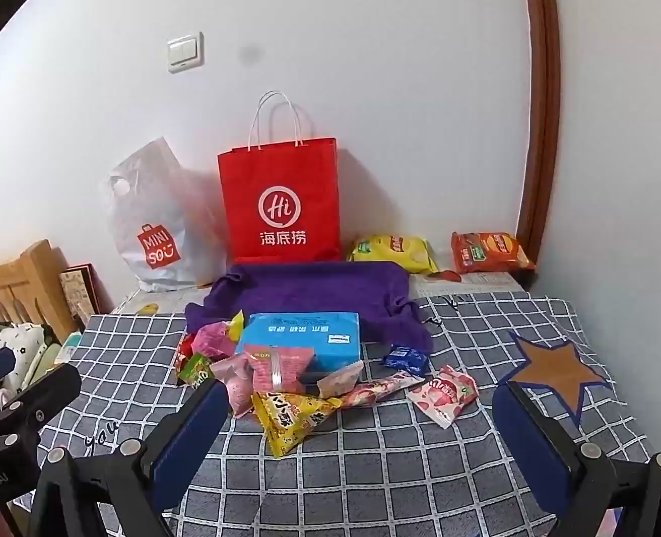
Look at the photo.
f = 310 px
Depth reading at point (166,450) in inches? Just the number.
2.5
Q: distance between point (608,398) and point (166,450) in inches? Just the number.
19.2
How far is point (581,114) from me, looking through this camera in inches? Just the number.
16.8
